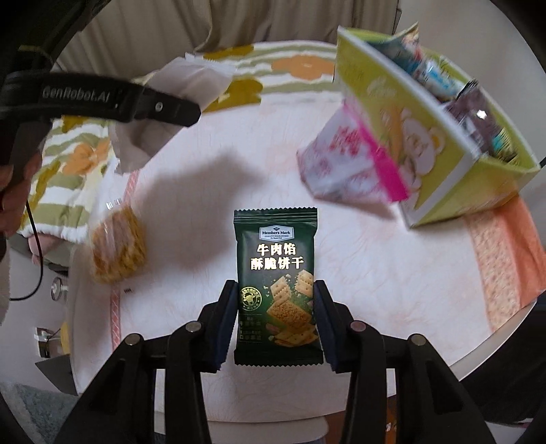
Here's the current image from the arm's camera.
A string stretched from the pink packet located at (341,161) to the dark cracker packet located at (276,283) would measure 126 mm.
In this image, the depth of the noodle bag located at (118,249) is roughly 184 mm.
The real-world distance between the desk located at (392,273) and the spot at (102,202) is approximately 386 mm.
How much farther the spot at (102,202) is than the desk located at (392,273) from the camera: 57 mm.
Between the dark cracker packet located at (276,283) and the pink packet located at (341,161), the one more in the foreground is the dark cracker packet.
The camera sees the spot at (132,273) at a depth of 195 mm.
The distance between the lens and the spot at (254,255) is 118 mm.
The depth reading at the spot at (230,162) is 243 mm.
